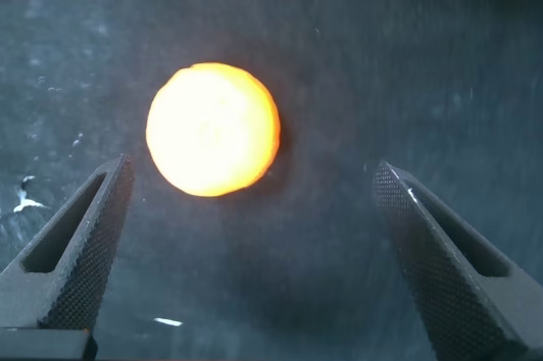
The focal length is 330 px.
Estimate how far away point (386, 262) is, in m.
0.23
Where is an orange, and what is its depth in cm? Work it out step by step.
Pixel: (212, 129)
Edge pixels: (146, 130), (279, 130)
Apparent size = 279 − 146 = 133 px
Physical size ≈ 7.0 cm
Depth = focal length × physical size ÷ apparent size = 330 × 7.0 ÷ 133 = 17.4 cm
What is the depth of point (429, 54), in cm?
19.7
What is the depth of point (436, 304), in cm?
8.9
